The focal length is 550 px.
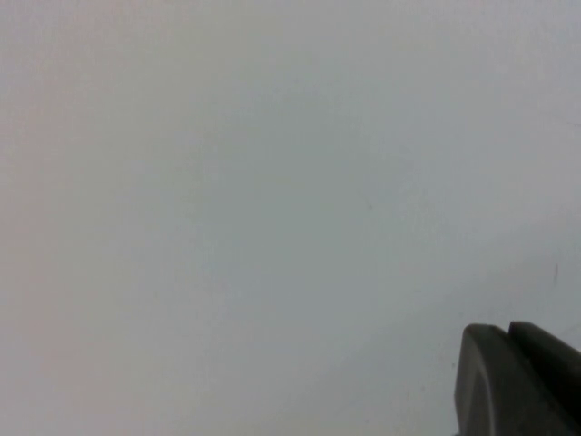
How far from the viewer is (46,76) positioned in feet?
1.290

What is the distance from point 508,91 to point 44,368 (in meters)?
0.483

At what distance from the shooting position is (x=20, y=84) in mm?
390

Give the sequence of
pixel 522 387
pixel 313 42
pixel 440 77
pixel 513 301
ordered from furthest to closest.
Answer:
pixel 513 301
pixel 440 77
pixel 313 42
pixel 522 387

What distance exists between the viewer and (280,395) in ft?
1.919

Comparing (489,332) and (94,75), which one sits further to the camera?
(94,75)

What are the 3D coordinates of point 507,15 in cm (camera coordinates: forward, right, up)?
(47.7, 18.3, 17.9)

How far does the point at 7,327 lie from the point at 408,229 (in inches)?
14.40

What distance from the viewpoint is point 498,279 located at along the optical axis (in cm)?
58.4

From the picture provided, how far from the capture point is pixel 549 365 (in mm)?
94

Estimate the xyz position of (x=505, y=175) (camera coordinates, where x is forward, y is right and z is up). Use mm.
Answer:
(537, 205, 47)

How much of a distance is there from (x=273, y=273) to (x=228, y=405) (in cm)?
15.7

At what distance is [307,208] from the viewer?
19.62 inches

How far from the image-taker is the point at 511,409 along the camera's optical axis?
0.264 ft

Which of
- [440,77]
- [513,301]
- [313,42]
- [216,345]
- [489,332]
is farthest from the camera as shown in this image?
[513,301]

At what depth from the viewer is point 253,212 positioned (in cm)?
48.5

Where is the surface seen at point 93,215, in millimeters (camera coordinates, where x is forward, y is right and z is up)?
(446, -160, 7)

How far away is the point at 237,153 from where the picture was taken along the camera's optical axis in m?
0.460

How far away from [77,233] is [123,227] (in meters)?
0.035

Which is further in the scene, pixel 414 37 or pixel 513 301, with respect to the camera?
pixel 513 301

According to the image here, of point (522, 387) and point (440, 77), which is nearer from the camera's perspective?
point (522, 387)

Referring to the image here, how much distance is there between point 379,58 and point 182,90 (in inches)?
6.52

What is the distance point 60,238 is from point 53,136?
0.085 metres
